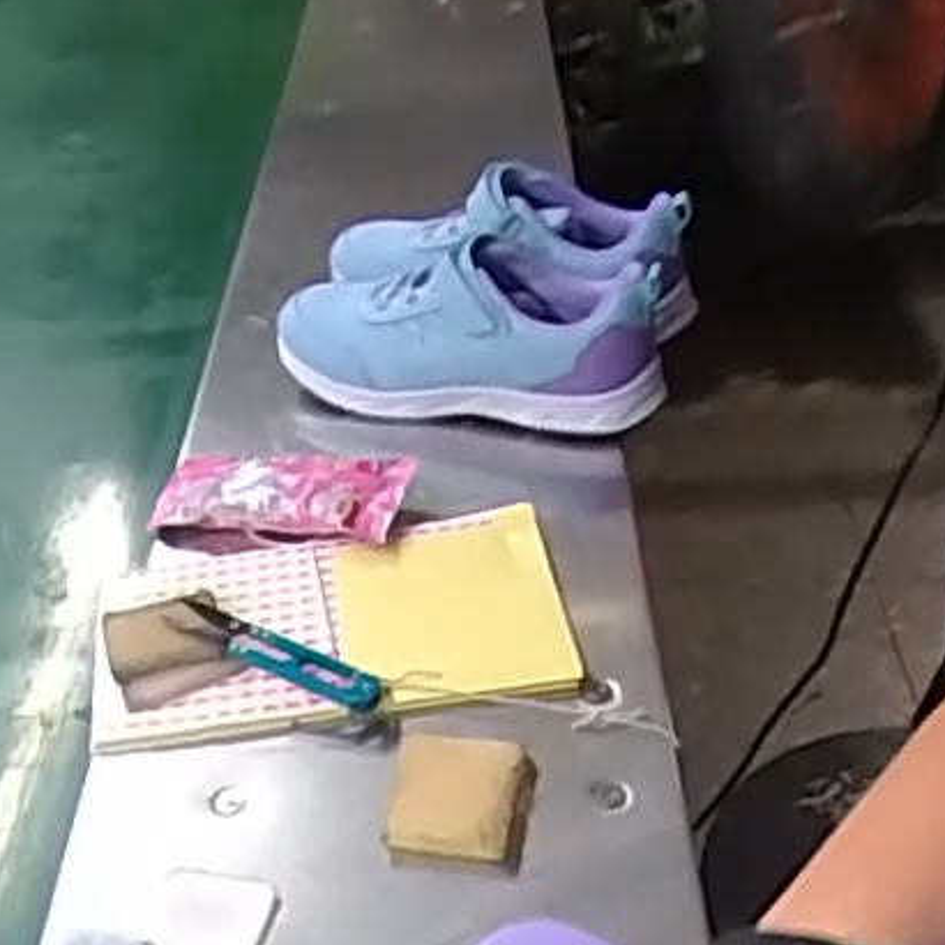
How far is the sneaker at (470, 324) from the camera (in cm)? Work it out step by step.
Edges: (276, 321), (660, 353)
Actual size across the line of sight ≈ 21.3 cm
Size in the image = √((660 - 276)² + (353 - 321)²) = 385 px
Focal length ≈ 1430 px
Distance from the camera = focal length · actual size / size in the image = 1430 · 21.3 / 385 = 79.1 cm
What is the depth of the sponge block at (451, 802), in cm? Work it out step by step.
Edges: (391, 790), (530, 806)
Actual size across the line of sight ≈ 5.5 cm
Size in the image = √((530 - 391)² + (806 - 790)²) = 140 px
Distance from the camera = focal length · actual size / size in the image = 1430 · 5.5 / 140 = 56.2 cm
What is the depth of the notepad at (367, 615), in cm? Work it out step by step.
Edges: (94, 661), (563, 593)
Actual size across the line of sight ≈ 21.5 cm
Size in the image = √((563 - 94)² + (661 - 593)²) = 474 px
Distance from the camera = focal length · actual size / size in the image = 1430 · 21.5 / 474 = 64.9 cm
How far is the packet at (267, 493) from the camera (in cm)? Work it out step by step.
Edges: (162, 489), (405, 499)
Actual size across the line of sight ≈ 12.3 cm
Size in the image = √((405 - 162)² + (499 - 489)²) = 243 px
Distance from the camera = focal length · actual size / size in the image = 1430 · 12.3 / 243 = 72.4 cm
